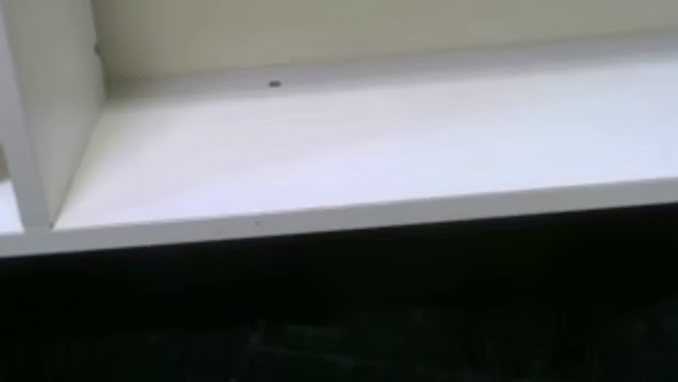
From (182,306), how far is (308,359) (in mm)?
83

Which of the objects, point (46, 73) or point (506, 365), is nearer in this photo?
point (46, 73)

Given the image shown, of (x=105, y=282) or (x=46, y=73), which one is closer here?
(x=46, y=73)

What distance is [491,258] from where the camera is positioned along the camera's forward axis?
421 millimetres

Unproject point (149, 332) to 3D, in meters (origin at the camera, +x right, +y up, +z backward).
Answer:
(-0.101, -0.076, -0.372)

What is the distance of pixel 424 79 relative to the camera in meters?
0.448

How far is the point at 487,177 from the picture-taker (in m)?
0.332

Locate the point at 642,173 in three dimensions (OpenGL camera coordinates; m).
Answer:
(0.127, 0.008, -0.332)

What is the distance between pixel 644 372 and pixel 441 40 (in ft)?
0.788

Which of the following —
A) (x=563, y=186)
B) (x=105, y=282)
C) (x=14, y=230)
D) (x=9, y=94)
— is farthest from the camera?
(x=105, y=282)

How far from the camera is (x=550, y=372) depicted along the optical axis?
34.6 cm

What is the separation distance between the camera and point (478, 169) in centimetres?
34.0

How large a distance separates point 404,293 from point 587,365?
0.308 feet

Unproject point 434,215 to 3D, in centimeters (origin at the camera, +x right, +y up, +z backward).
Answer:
(4.0, -1.0, -32.0)

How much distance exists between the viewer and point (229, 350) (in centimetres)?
35.9

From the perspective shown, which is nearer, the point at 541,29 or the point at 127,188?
the point at 127,188

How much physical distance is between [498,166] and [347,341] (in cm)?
11.2

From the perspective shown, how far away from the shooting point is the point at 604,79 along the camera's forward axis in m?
0.440

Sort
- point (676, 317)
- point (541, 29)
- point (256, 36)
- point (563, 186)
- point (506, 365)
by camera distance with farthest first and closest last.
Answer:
1. point (541, 29)
2. point (256, 36)
3. point (676, 317)
4. point (506, 365)
5. point (563, 186)

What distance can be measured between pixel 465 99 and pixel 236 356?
0.628ft

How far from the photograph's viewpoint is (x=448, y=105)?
413mm

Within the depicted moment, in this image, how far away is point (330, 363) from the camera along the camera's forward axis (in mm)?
351

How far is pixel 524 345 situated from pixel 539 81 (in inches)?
6.30
